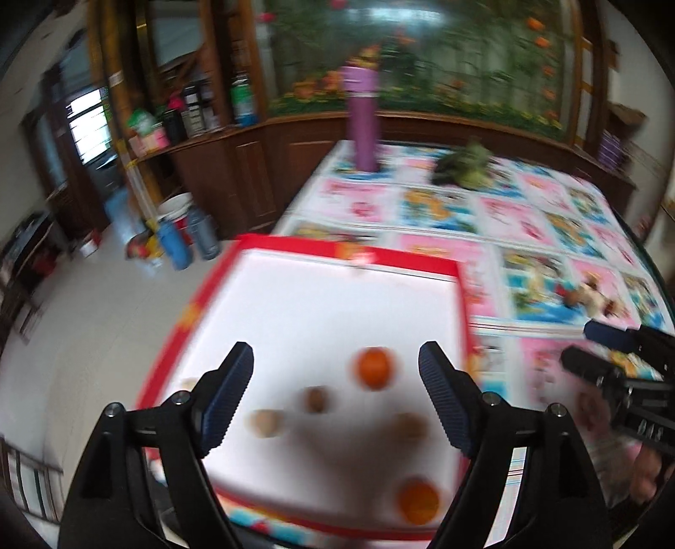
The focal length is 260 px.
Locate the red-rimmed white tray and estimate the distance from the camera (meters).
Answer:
(350, 252), 0.269 meters

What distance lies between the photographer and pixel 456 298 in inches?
9.57

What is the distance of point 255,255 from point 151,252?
1.82 metres

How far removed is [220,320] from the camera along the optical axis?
0.24 metres

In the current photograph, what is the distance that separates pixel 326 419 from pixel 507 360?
169 mm

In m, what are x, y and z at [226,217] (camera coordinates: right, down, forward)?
(-0.669, -0.375, 1.481)

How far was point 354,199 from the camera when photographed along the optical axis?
40.5 centimetres

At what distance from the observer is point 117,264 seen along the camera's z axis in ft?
5.29

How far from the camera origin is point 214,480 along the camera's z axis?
134 mm

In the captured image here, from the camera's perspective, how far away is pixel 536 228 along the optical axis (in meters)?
0.32

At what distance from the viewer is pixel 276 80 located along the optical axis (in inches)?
41.25

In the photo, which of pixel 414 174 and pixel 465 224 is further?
pixel 414 174

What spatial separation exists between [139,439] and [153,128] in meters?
1.77

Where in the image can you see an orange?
(373, 373)

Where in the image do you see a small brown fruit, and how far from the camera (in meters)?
[317, 399], 0.177 meters

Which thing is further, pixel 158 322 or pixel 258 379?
pixel 158 322

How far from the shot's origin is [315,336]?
223 millimetres

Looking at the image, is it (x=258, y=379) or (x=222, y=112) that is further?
(x=222, y=112)

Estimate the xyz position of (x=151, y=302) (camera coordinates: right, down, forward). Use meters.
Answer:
(-1.106, 0.143, 1.281)

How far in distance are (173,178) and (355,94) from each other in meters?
1.83
